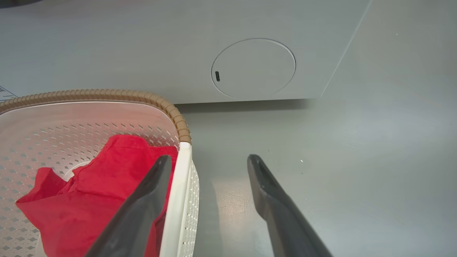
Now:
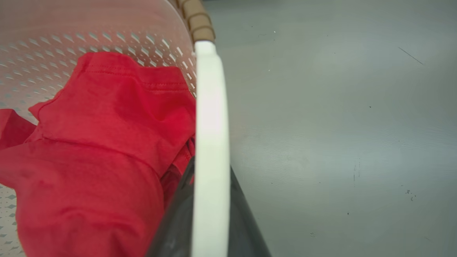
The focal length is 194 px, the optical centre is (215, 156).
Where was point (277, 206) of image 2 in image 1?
out of view
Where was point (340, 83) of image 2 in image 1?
[363, 243]
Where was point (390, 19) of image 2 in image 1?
[415, 153]
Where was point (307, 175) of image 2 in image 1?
out of view
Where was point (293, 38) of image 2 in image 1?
[291, 170]
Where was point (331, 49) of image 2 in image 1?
[344, 190]
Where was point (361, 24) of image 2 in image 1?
[379, 158]
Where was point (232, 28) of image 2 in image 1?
[214, 150]
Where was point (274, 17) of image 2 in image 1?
[267, 141]
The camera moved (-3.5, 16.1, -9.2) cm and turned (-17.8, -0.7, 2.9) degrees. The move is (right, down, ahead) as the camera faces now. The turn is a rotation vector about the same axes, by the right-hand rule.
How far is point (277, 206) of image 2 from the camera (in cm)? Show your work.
Match in image 1: out of view, so can't triangulate
Depth ≈ 33.2 cm
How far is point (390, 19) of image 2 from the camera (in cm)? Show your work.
Match in image 1: (415, 153)
Lens distortion: too large to triangulate
Depth ≈ 35.4 cm
